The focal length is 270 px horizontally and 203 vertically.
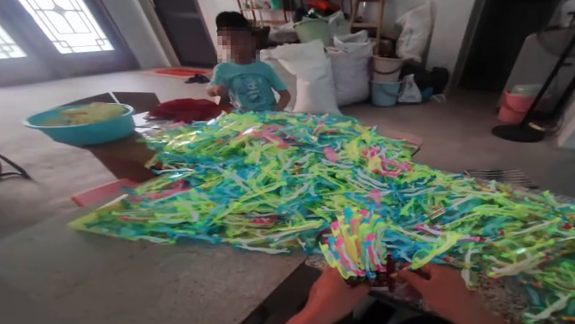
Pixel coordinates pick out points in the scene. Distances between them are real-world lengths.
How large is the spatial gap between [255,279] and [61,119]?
3.837ft

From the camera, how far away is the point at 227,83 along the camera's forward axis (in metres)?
1.77

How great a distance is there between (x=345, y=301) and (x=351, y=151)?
577 mm

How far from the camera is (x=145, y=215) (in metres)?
0.72

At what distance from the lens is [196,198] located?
0.73 metres

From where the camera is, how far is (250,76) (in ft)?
5.91

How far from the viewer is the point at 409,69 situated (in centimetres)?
311.4

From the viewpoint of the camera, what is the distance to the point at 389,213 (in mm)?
596

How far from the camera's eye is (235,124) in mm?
1035

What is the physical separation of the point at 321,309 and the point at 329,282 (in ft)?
0.19

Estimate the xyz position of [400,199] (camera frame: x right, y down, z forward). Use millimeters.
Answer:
(288, 123, 636)

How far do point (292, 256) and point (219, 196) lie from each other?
0.29 metres

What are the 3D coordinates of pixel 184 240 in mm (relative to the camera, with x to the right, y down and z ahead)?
(-232, 242, 656)

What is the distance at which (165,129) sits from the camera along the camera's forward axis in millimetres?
1339

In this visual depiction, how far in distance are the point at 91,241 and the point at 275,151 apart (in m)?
0.53

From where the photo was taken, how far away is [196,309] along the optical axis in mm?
464

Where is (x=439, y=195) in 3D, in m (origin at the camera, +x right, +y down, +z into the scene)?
(0.408, 0.111, 0.644)

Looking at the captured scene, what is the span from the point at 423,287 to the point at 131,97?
198.3cm
